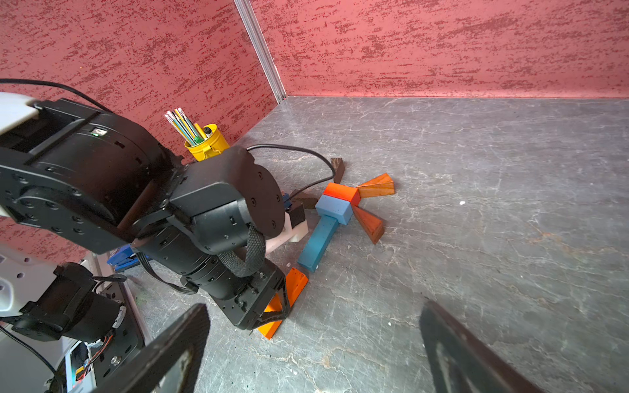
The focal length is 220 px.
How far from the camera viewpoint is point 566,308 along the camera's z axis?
0.22 meters

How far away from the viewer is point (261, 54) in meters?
0.81

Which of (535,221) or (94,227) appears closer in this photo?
(94,227)

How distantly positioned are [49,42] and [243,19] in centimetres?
49.3

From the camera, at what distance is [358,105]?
62.6 centimetres

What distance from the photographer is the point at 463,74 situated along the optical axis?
0.49 meters

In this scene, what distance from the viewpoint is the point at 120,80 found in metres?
0.56

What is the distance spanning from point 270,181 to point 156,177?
9.5 centimetres

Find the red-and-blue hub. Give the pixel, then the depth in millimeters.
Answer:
(337, 200), 385 millimeters

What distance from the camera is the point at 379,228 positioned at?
0.33 metres

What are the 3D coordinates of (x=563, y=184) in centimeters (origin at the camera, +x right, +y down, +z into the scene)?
(34.9, -1.0, 30.3)

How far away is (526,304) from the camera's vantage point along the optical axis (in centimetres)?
23.6

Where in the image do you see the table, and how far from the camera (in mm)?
(476, 170), 364 mm

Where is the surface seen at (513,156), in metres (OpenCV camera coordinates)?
(0.329, -0.054, 0.357)

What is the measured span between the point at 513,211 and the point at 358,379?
11.32 inches

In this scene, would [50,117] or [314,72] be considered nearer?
[50,117]

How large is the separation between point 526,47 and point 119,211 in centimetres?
63.9

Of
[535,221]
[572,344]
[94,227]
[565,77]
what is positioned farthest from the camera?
[565,77]

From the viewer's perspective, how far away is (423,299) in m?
0.27
